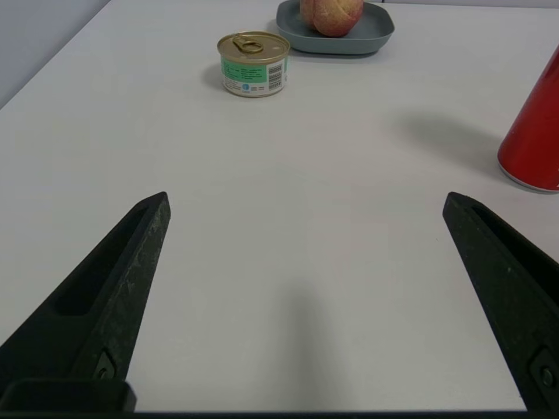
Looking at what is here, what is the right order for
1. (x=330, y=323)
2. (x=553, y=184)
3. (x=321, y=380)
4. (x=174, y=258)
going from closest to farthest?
(x=321, y=380)
(x=330, y=323)
(x=174, y=258)
(x=553, y=184)

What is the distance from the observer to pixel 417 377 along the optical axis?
17.1 cm

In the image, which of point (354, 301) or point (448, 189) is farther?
point (448, 189)

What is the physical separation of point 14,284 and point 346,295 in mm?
181

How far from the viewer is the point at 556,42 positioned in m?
0.459

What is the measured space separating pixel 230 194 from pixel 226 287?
7.4cm

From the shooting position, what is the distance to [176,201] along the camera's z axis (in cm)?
25.0

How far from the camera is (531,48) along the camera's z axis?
44.6cm

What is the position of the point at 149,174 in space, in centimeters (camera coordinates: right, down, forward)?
(-9.4, -2.5, 26.9)

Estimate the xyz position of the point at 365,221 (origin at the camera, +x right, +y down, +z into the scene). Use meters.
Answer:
(0.055, 0.008, 0.241)

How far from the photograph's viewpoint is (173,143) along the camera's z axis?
296 mm

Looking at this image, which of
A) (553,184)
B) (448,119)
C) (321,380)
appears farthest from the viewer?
(448,119)

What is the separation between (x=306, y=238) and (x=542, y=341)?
15.6cm

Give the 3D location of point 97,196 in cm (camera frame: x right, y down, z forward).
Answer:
(-12.3, -0.8, 25.1)

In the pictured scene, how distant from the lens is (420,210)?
0.249 m

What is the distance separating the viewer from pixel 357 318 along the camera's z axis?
192mm

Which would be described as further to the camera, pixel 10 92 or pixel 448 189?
pixel 10 92

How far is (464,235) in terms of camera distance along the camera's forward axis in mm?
112

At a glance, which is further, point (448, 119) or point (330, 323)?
point (448, 119)

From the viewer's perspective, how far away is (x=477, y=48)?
0.440 meters

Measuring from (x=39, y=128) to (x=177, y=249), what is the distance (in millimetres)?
186

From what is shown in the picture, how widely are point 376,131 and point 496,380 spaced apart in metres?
0.202

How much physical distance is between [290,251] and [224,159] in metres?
0.099
